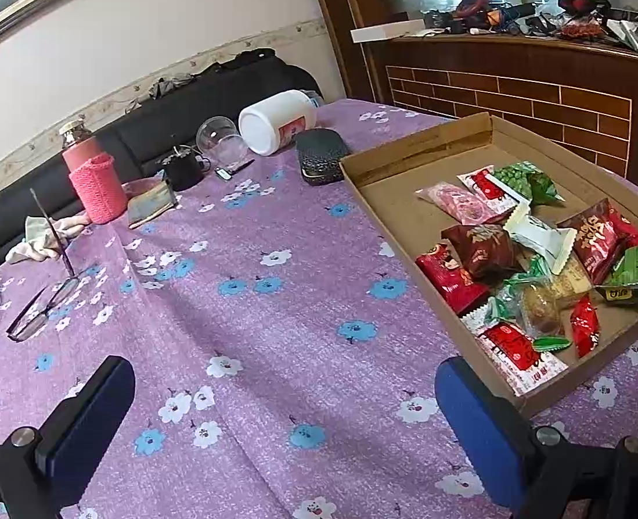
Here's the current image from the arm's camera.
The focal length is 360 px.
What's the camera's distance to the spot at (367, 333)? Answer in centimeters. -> 23.1 cm
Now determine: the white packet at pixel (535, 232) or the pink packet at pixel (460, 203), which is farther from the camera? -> the pink packet
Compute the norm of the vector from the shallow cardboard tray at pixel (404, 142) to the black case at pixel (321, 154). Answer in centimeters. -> 10.1 cm
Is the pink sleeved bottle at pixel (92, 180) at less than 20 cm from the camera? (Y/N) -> N
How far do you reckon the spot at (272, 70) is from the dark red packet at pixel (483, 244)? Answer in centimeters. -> 155.7 cm
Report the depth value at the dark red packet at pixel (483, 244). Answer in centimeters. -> 21.8 cm
